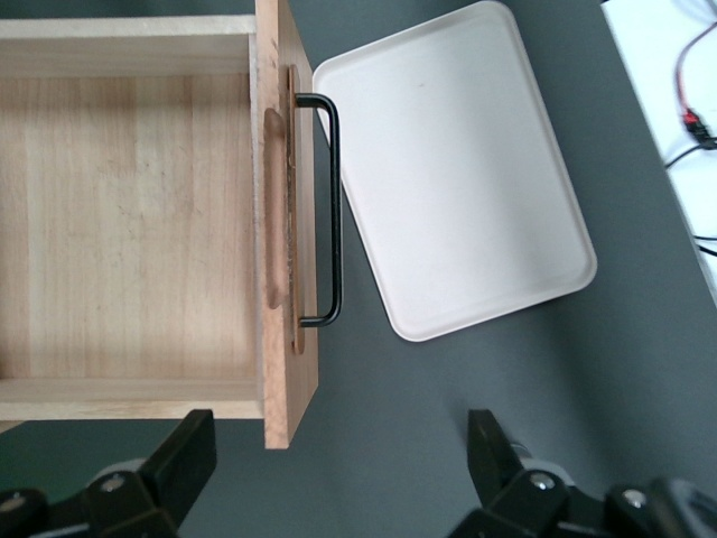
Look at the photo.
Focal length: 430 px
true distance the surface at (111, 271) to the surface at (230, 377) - 14.1 centimeters.
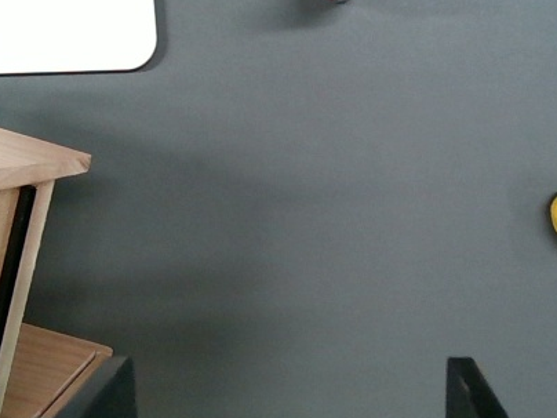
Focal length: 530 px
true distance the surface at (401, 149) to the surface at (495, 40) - 15.7 centimeters.
